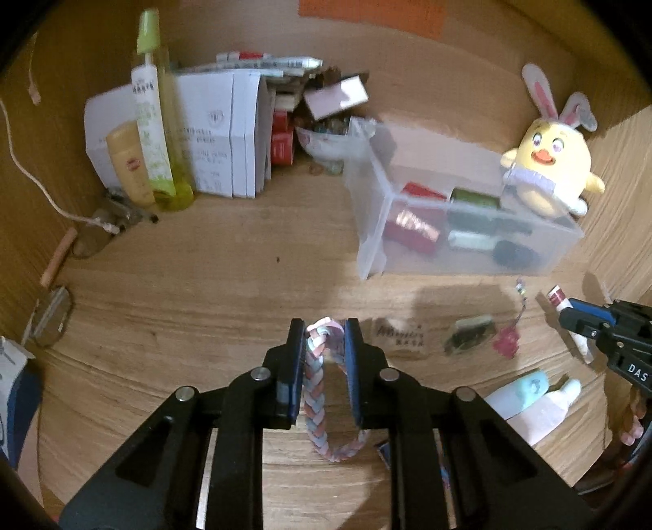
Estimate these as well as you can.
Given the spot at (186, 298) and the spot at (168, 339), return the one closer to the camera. Should be the spot at (168, 339).
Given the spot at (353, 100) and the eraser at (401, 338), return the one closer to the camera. Should be the eraser at (401, 338).
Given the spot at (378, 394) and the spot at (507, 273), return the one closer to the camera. Should be the spot at (378, 394).
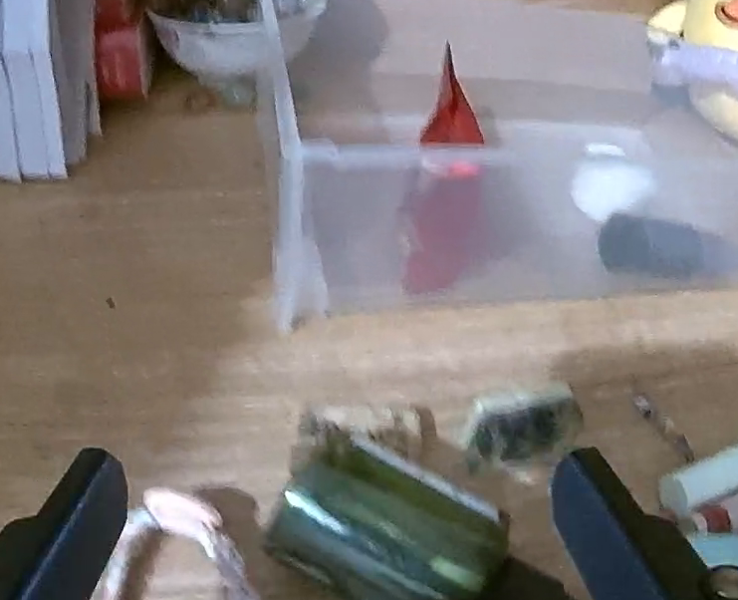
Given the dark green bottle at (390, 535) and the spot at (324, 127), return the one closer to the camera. Should be the dark green bottle at (390, 535).
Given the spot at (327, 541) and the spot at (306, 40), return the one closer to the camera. Should be the spot at (327, 541).
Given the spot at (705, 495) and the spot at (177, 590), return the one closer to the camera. Should be the spot at (177, 590).
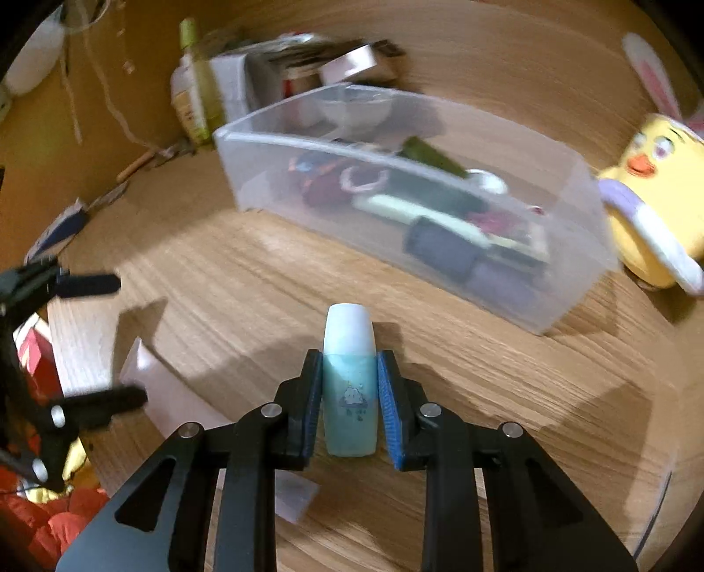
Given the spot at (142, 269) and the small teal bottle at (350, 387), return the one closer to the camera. Should be the small teal bottle at (350, 387).
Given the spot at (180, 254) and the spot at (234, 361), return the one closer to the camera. Should be the spot at (234, 361).
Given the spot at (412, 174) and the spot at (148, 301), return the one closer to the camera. Should be the spot at (412, 174).
